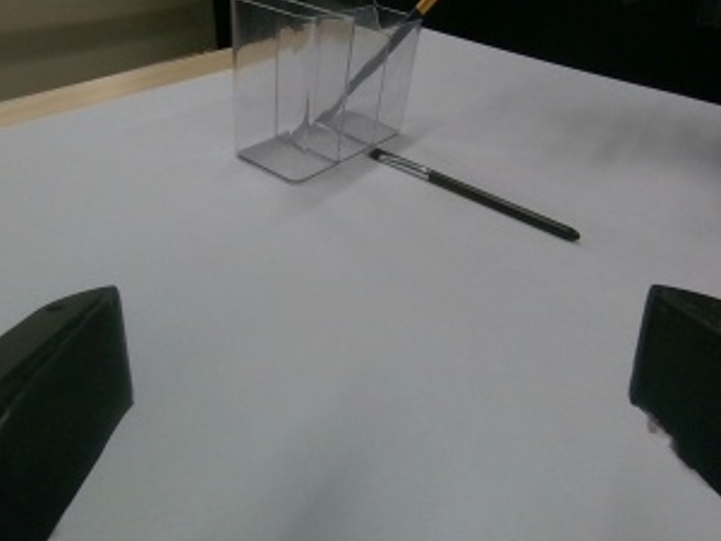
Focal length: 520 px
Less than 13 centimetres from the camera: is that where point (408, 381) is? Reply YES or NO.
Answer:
NO
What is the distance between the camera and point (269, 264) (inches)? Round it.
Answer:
10 inches
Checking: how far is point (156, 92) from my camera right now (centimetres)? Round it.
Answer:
42 centimetres
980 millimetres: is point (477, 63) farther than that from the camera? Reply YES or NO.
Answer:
NO
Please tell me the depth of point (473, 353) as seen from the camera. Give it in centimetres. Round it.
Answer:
23 centimetres
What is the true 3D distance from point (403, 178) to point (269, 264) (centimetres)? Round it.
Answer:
13 centimetres
